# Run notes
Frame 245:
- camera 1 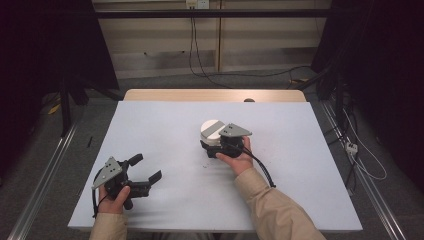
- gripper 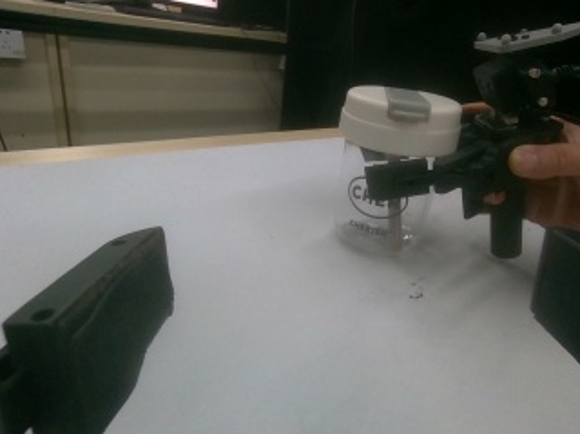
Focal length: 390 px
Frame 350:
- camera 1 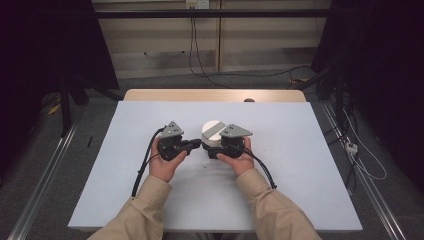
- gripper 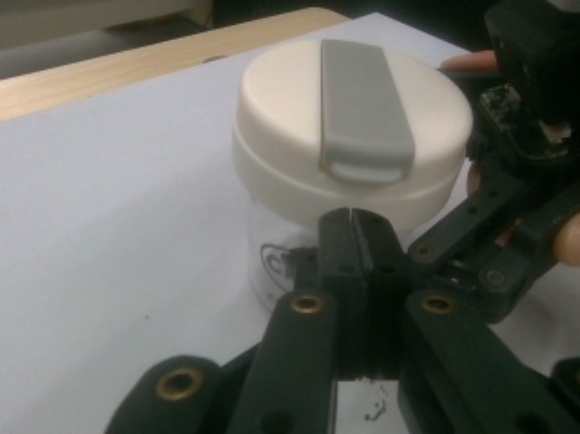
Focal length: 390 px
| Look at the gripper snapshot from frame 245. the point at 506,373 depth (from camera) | 0.207 metres |
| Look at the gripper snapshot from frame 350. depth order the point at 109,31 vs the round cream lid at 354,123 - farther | The point at 109,31 |
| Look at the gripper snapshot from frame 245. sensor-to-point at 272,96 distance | 1.849 metres |
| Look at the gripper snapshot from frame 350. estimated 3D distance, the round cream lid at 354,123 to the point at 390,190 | 0.022 metres |
